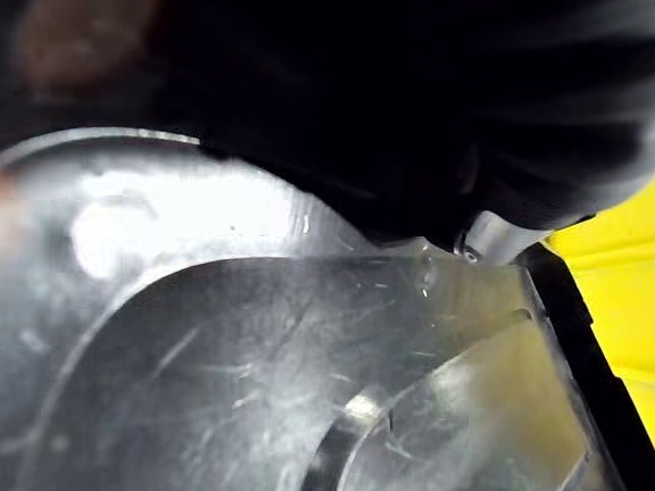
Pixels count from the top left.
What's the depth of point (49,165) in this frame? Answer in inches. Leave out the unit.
3.5
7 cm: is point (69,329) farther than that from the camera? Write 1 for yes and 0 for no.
1
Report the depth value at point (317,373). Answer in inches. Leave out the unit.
4.6
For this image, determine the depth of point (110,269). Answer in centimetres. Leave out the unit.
9.6
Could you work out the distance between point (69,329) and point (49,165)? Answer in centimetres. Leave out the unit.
3.9
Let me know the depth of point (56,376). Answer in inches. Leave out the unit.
3.4
